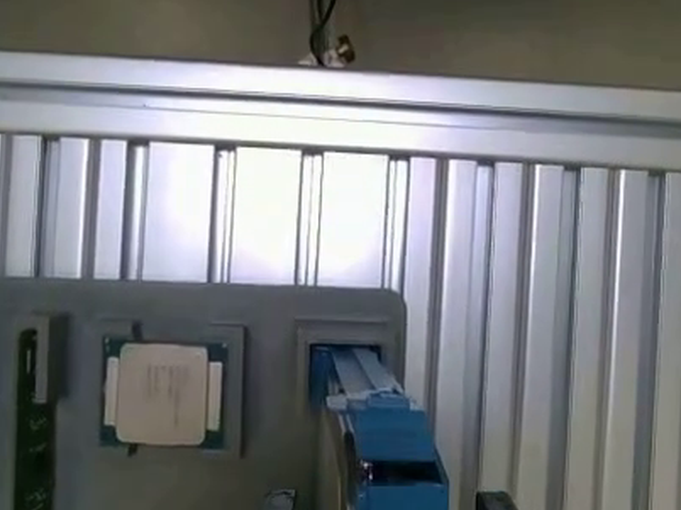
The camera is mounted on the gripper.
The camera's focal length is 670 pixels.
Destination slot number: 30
Is it the spot at pixel [363, 119] or the spot at pixel [293, 19] that's closer to the camera? Answer in a sentence.
The spot at pixel [363, 119] is in front.
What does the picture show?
A grey holder with a processor chip and a blue part in its recesses, on a ribbed metal surface.
Camera-to-spot at pixel [614, 97] range? [mm] Answer in a sentence.
Its depth is about 308 millimetres.
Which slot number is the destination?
Slot 30
please estimate depth for the chip at [163, 397]
[mm] Tell me briefly.
Roughly 276 millimetres.
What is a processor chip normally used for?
It carries out a computer's instructions and calculations.
How far from the chip at [163, 397] is the spot at pixel [614, 97]? [mm] Tell me briefly.
Approximately 242 millimetres.
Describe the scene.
A grey holder with recessed slots sits on a ribbed, silver metal surface. A processor chip rests in one recess, a dark narrow part is at the left edge, and a blue part reaches into the recess on the right. Behind the metal edge is a plain, dull beige-grey area with a thin black cable.
